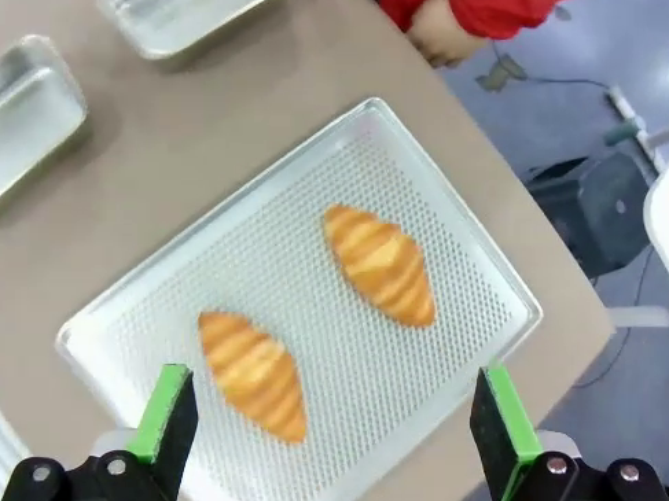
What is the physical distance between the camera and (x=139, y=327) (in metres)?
0.44

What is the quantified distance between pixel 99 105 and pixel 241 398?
1.048 feet

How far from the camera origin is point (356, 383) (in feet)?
1.57

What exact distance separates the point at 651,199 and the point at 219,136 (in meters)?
0.57

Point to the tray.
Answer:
[239,266]

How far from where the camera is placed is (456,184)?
52.1 cm

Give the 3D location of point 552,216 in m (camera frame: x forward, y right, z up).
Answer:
(1.223, 0.575, 0.087)

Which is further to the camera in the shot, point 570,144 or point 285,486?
point 570,144

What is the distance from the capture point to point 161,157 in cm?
46.1

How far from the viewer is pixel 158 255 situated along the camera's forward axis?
44.5 centimetres

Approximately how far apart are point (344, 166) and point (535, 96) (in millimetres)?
1396

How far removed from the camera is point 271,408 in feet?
1.38

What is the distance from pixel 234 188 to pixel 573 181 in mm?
964

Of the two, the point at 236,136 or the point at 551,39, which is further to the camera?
the point at 551,39

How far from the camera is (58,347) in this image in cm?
42.2

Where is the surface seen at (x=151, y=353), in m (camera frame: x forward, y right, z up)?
(0.440, -0.171, -0.098)

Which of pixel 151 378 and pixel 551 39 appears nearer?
pixel 151 378

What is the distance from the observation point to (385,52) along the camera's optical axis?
1.711ft
